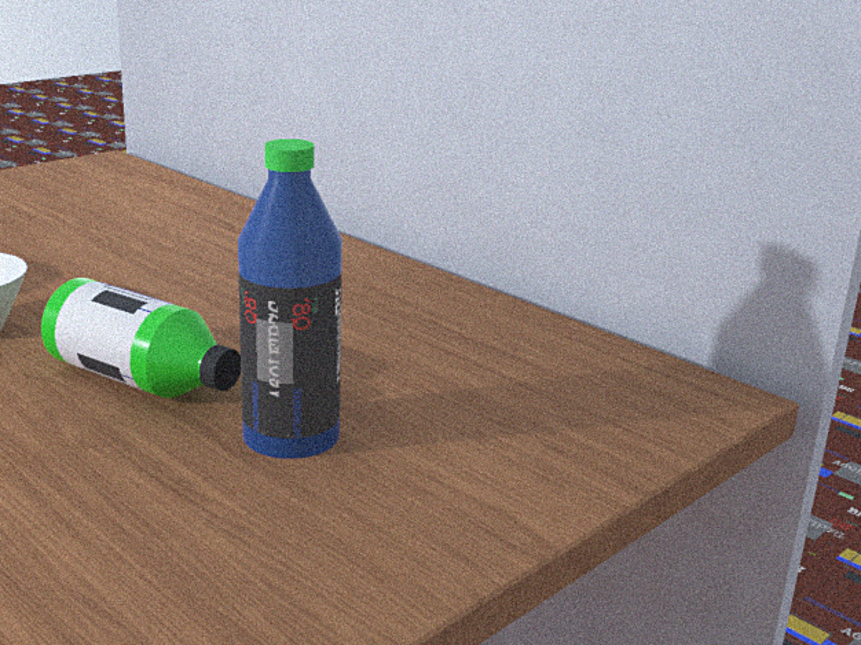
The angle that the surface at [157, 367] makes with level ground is 87 deg.
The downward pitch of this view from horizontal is 23 deg.
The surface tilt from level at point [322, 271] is 90 deg.
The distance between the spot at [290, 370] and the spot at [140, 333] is 13.0 centimeters.
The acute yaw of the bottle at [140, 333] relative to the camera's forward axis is 61 deg.
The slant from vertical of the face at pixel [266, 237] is 26 deg.
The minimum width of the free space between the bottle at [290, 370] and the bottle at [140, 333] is 2.1 centimeters.
